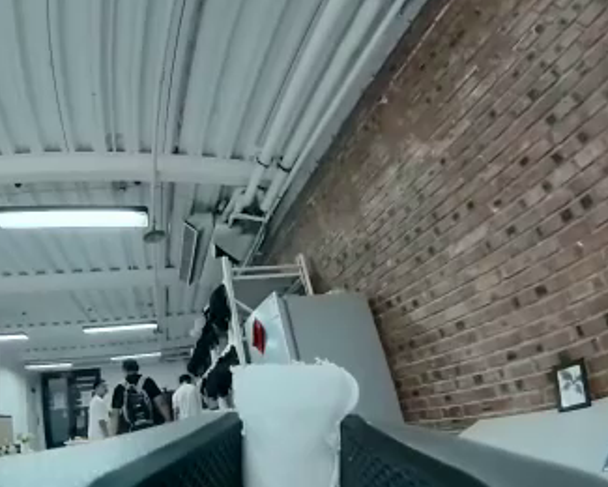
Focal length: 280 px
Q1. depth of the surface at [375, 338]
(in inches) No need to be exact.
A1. around 55 inches

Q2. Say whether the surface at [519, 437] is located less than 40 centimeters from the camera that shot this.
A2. no

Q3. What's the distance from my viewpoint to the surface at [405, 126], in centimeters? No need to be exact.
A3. around 137 centimeters

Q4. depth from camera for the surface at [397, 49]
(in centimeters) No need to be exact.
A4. around 138 centimeters

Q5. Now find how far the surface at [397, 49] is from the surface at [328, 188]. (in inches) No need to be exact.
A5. around 38 inches

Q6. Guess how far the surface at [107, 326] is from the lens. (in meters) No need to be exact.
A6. around 3.88 meters

